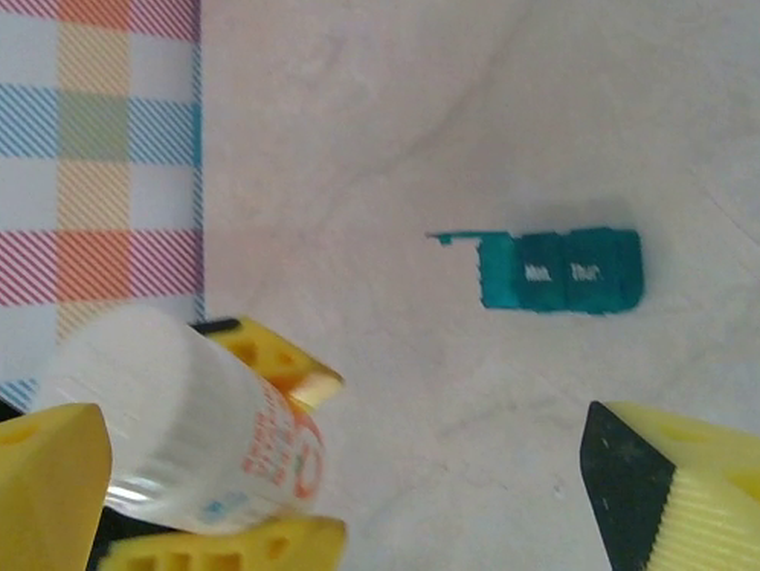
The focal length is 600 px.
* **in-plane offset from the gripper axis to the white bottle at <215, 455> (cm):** left by 2.8, then down by 3.5
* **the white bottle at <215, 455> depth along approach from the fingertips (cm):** 2.6
